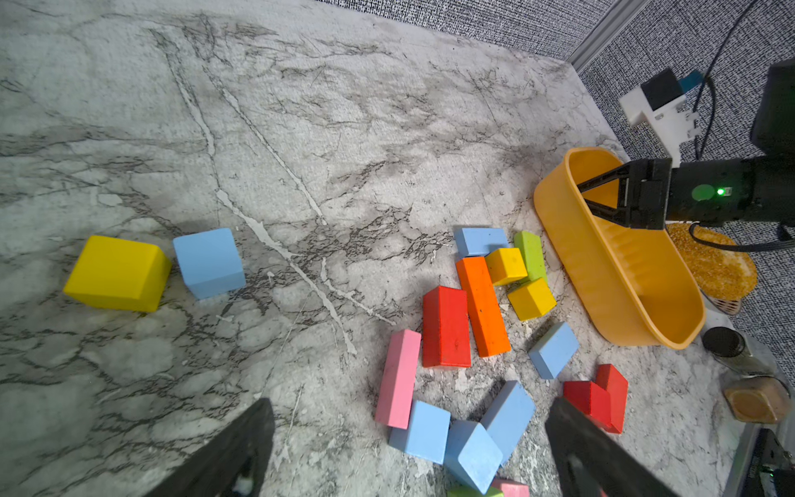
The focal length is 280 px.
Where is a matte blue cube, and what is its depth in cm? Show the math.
Position in the image: (211, 264)
Edges: (201, 232), (218, 294)
Size in pixels = √((218 − 201)² + (294 − 232)²) = 64 px
Physical size ≈ 3.8 cm
Distance from the camera = focal length × physical size / size in pixels = 280 × 3.8 / 64 = 16.6 cm
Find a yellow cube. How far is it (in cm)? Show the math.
Position in the image: (503, 261)
Edges: (488, 271), (522, 259)
Size in pixels = √((522 − 488)² + (271 − 259)²) = 36 px
Physical size ≈ 3.5 cm
Distance from the camera = focal length × physical size / size in pixels = 280 × 3.5 / 36 = 27.2 cm
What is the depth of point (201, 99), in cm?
22.4
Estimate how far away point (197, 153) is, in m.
0.21
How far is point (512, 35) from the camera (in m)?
0.54
